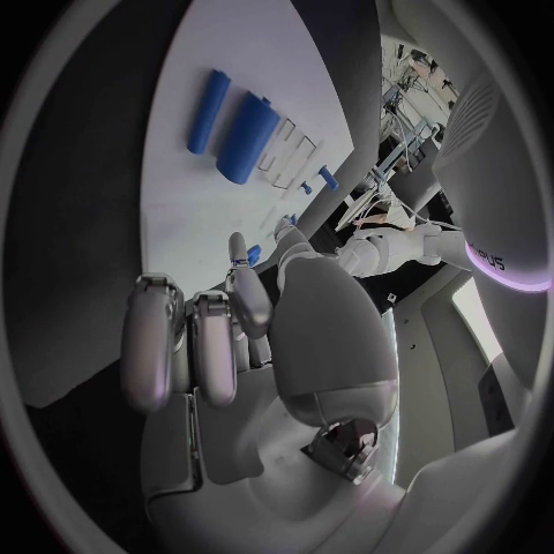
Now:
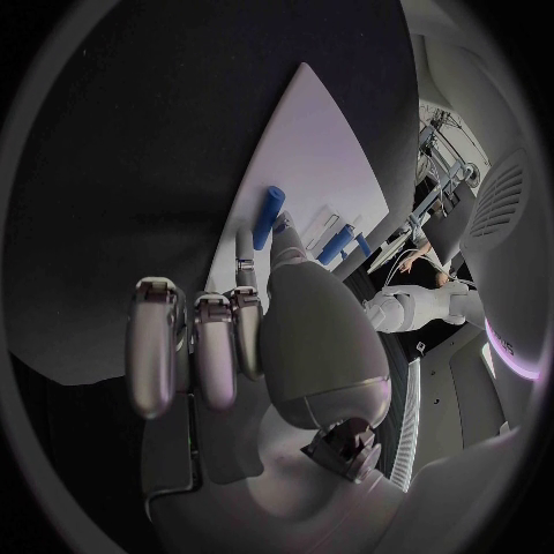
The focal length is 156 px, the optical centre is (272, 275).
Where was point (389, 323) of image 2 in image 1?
[364, 266]
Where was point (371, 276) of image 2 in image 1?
[338, 234]
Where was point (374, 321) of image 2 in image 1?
[348, 266]
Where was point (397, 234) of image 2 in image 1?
[363, 191]
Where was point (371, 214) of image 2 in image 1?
[335, 144]
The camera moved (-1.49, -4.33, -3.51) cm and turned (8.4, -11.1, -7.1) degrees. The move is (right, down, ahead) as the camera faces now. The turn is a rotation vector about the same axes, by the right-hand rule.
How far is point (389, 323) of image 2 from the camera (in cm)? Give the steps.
Match in image 1: (364, 266)
Lens distortion: too large to triangulate
Depth: about 35.1 cm
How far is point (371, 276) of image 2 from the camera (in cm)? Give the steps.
Match in image 1: (338, 234)
Lens distortion: too large to triangulate
Depth: about 226.2 cm
